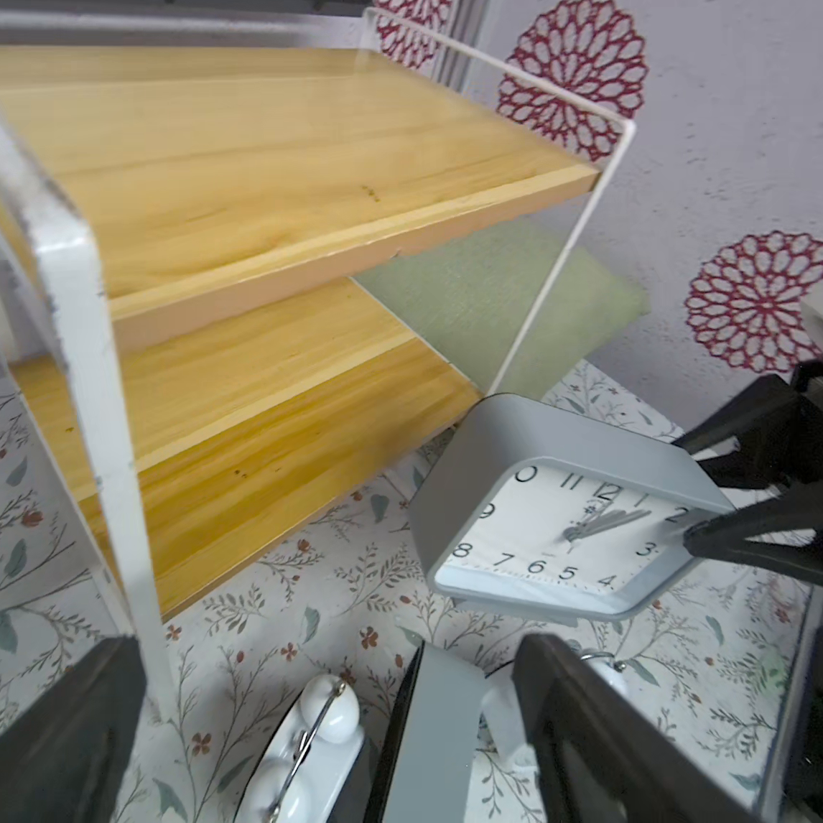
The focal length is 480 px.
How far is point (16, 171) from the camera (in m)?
0.10
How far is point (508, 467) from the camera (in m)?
0.20
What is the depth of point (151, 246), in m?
0.14
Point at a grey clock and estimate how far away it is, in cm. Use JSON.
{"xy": [555, 507], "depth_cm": 23.2}
